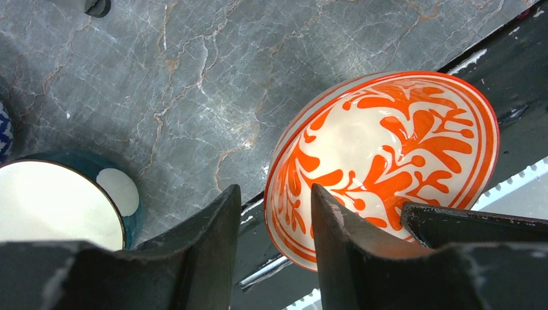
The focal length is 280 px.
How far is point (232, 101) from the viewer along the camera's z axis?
0.779ft

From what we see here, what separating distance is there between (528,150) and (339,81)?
0.176 meters

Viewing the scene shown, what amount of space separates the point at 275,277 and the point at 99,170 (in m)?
0.189

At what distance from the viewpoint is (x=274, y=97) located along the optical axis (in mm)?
236

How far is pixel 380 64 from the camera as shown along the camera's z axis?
22.6 centimetres

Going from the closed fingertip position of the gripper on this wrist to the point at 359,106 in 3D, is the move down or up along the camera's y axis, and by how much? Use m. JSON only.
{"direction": "up", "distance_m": 0.045}

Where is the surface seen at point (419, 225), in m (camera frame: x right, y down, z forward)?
(0.079, 0.039, 0.156)

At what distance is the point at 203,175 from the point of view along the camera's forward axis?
25.8 centimetres

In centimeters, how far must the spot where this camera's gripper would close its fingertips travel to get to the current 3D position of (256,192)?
11.5

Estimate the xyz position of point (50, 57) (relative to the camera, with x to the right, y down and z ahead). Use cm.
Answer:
(-19.0, -8.2, 23.1)

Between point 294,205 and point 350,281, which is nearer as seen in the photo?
point 350,281

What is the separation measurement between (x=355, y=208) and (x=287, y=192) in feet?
0.175

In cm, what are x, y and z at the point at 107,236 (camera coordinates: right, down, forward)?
(-13.5, 6.4, 21.9)

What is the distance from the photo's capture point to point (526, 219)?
0.395ft

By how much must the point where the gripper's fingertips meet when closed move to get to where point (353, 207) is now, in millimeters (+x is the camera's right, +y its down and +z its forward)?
(50, 14, 28)

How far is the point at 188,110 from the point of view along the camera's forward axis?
24.1 centimetres

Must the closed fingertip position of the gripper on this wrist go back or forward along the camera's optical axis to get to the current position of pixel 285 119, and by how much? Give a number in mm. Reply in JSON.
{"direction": "forward", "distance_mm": 92}

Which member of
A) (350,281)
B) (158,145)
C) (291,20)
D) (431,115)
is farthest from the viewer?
(158,145)

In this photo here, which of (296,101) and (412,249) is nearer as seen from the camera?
(412,249)

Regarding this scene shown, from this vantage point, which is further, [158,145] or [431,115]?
[158,145]

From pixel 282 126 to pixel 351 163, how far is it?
0.088 m

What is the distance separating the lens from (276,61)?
8.94 inches

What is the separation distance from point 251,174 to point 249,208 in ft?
0.117

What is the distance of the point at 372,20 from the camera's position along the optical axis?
21.6 centimetres

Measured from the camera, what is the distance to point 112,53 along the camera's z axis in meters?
0.229

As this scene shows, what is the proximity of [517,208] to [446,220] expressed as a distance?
6.82 inches

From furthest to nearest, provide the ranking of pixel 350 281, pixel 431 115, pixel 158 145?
1. pixel 158 145
2. pixel 431 115
3. pixel 350 281
